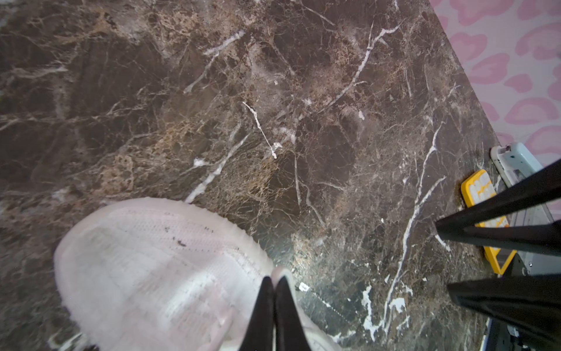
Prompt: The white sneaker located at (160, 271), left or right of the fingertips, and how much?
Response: left 6.3 centimeters

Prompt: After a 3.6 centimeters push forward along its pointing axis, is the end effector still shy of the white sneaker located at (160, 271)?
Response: no

